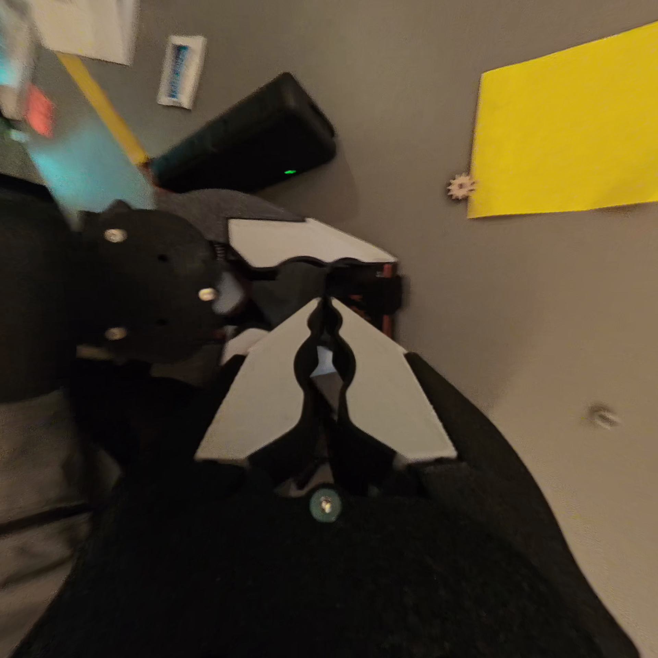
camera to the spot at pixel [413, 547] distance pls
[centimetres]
About 4.6 cm from the camera.
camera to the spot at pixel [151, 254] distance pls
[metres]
The depth is 0.126 m.
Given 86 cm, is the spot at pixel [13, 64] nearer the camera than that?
Yes.
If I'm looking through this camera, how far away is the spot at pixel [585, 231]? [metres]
0.138 m or so.
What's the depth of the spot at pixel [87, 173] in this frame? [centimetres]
Roughly 36.4 cm.
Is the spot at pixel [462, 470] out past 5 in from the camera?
No.
